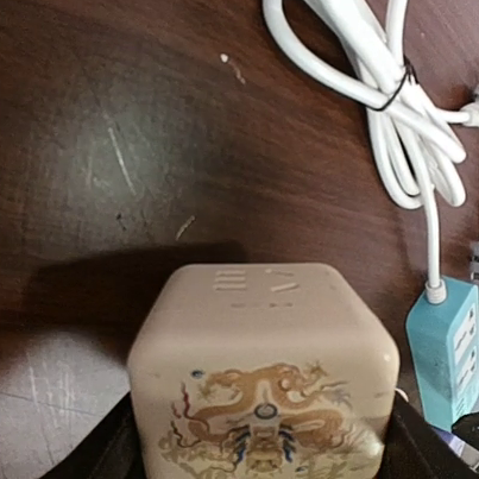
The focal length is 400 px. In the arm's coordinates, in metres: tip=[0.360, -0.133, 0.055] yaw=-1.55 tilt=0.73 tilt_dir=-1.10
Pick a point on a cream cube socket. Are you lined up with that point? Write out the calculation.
Cream cube socket: at (265, 366)
Going straight down, the gripper lands at: (262, 413)
Error right in the image ≈ -0.010 m
Error up in the image ≈ 0.025 m
Image right, in the arm's axes = (cos(yaw), sin(yaw)) = (cos(-1.55), sin(-1.55)) = (0.021, -1.000)
Image up, in the arm's axes = (-sin(yaw), cos(yaw)) = (1.000, 0.021)
Move = error right * image right + error up * image up = -0.010 * (0.021, -1.000) + 0.025 * (1.000, 0.021) = (0.025, 0.011) m
Target = tip + move = (0.360, -0.133) + (0.025, 0.011) = (0.385, -0.122) m
Distance to move = sqrt(0.025^2 + 0.011^2) = 0.027 m
Lined up (within 0.02 m)? 0.027 >= 0.02, so no
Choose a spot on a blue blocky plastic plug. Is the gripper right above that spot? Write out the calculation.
Blue blocky plastic plug: at (442, 331)
Going straight down, the gripper lands at: (262, 413)
Error right in the image ≈ 0.162 m
Error up in the image ≈ -0.039 m (as if seen from straight overhead; perspective puts the point's pixel above the landing spot)
Image right, in the arm's axes = (cos(yaw), sin(yaw)) = (cos(-1.55), sin(-1.55)) = (0.021, -1.000)
Image up, in the arm's axes = (-sin(yaw), cos(yaw)) = (1.000, 0.021)
Move = error right * image right + error up * image up = 0.162 * (0.021, -1.000) + (-0.039) * (1.000, 0.021) = (-0.036, -0.163) m
Target = tip + move = (0.360, -0.133) + (-0.036, -0.163) = (0.324, -0.296) m
Distance to move = sqrt((-0.036)^2 + (-0.163)^2) = 0.167 m
Lined up (within 0.02 m)? 0.167 >= 0.02, so no
